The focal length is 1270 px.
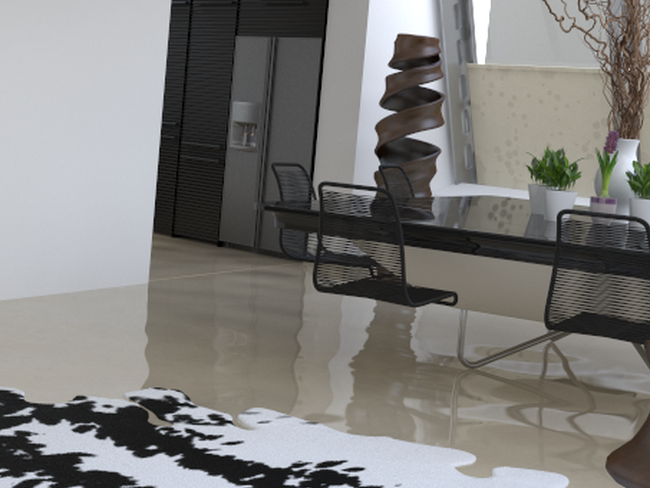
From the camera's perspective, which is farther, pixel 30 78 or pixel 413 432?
pixel 30 78

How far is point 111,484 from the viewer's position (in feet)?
12.7

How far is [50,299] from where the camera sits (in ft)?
23.9

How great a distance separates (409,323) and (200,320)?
133cm

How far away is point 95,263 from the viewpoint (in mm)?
7774

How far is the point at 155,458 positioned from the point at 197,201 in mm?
6967

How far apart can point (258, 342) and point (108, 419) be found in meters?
1.96

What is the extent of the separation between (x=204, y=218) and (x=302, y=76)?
164cm

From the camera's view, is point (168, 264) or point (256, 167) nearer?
point (168, 264)

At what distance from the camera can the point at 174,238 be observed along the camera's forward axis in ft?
36.7

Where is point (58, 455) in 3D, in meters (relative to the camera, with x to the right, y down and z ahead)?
(-0.86, 0.68, 4.11)

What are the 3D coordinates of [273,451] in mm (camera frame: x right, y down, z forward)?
(-179, 711, 4412)

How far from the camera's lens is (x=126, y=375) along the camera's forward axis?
545 cm

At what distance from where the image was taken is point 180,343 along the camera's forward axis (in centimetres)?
628

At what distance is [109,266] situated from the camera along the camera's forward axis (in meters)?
7.91

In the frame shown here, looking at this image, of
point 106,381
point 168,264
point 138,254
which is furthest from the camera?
point 168,264

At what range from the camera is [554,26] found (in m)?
9.94

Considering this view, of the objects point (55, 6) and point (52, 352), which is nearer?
point (52, 352)

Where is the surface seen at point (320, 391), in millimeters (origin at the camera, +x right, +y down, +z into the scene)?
(-21, 630, 5507)

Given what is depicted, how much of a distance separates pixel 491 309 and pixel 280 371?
104 centimetres

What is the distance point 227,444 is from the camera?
445cm

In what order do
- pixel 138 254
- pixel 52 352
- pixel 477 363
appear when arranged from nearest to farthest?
pixel 52 352, pixel 477 363, pixel 138 254

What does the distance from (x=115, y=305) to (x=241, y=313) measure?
73 cm
